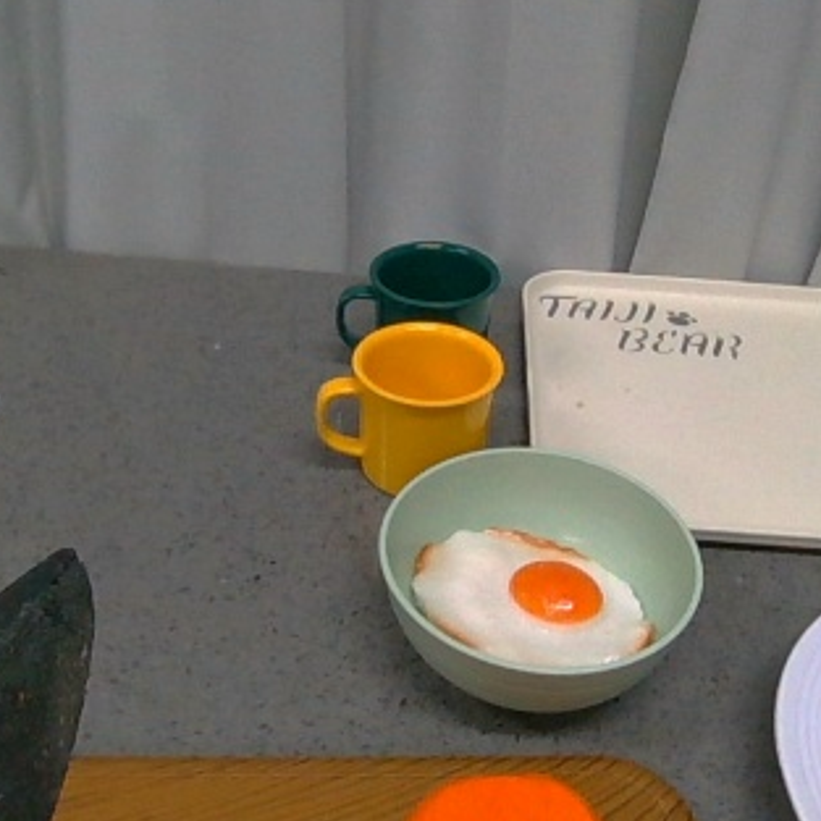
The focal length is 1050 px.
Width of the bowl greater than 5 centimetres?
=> Yes
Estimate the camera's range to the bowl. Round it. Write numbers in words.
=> Forty-nine centimetres
